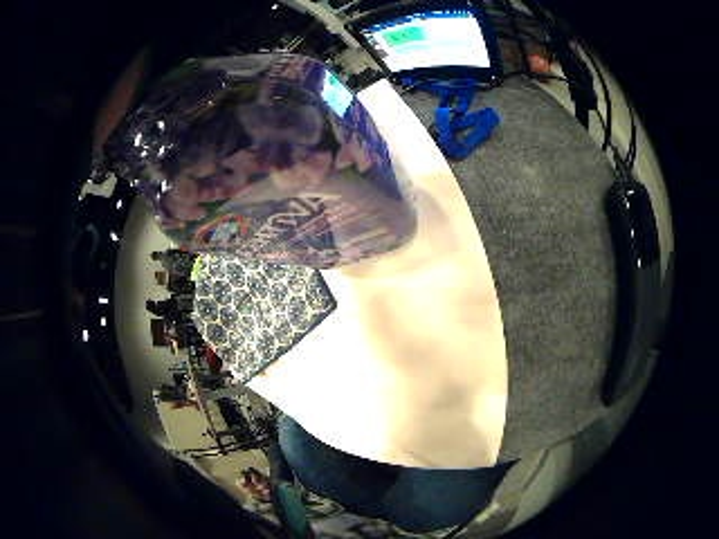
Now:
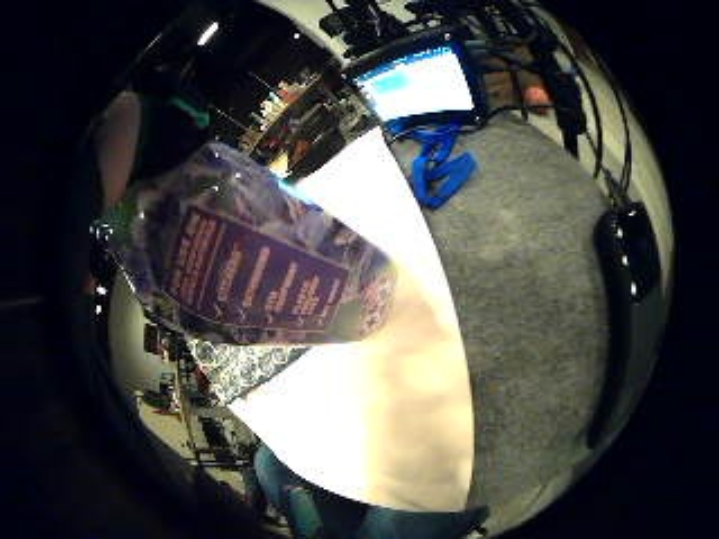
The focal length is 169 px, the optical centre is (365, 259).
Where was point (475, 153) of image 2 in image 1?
[496, 110]
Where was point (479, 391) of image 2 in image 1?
[511, 337]
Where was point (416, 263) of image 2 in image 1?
[445, 213]
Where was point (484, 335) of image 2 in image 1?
[513, 283]
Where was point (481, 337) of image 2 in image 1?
[511, 286]
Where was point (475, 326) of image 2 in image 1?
[505, 275]
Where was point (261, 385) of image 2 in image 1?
[281, 356]
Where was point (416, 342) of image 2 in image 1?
[449, 291]
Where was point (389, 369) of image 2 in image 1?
[422, 321]
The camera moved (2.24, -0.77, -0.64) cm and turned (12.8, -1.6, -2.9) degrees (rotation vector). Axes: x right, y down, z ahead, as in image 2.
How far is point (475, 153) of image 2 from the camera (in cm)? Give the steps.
Same point in image 1: (496, 110)
Lens distortion: too large to triangulate
Depth ≈ 11.1 cm
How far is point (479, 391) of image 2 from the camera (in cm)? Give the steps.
Same point in image 1: (511, 337)
Lens distortion: too large to triangulate
Depth ≈ 6.6 cm
